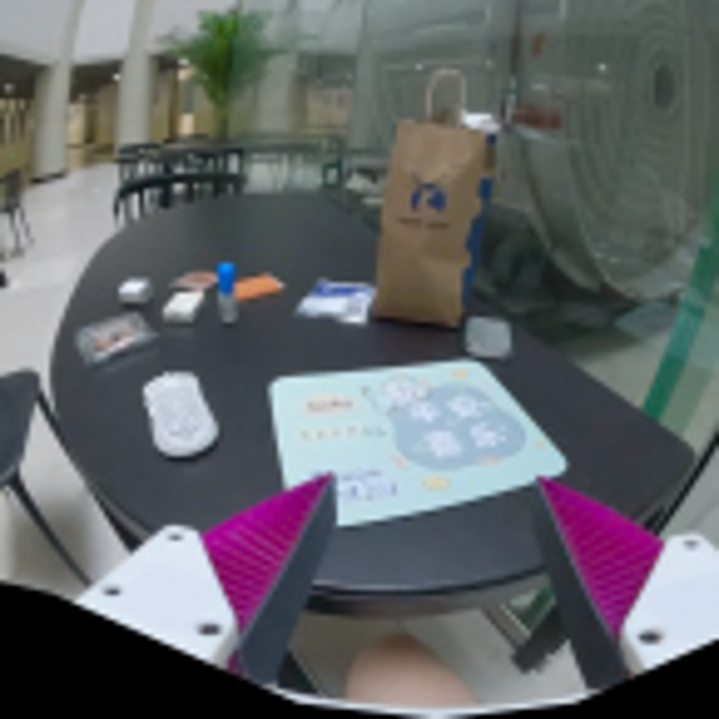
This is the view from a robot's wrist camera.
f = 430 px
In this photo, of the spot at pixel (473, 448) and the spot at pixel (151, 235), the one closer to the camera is the spot at pixel (473, 448).
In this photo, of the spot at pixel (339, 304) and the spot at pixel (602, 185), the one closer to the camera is the spot at pixel (602, 185).
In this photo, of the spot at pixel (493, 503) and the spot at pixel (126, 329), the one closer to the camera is the spot at pixel (493, 503).
